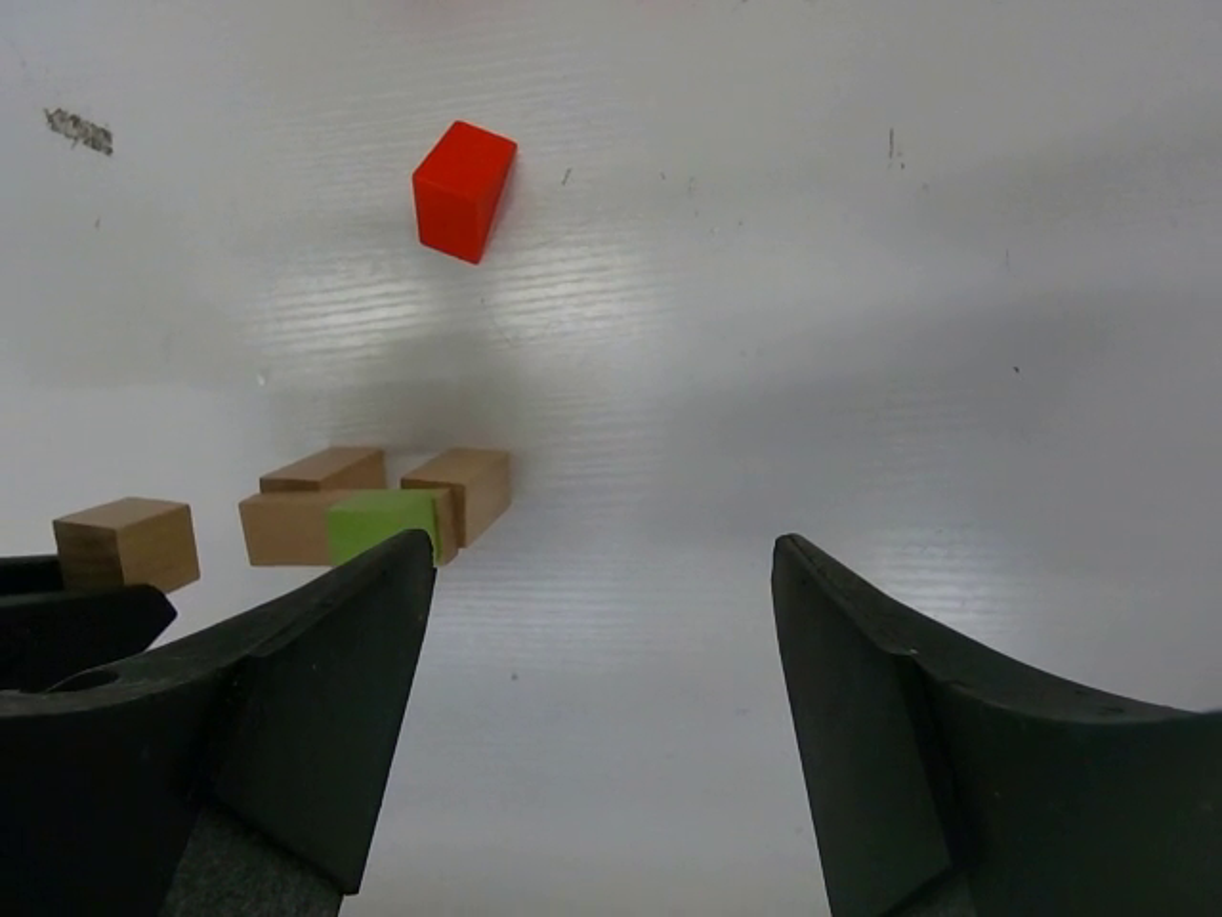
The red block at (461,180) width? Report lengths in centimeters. 3.0 cm
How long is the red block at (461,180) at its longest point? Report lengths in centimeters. 4.6 cm
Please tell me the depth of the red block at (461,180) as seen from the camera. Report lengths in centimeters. 26.4 cm
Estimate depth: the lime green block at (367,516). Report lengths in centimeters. 22.6 cm
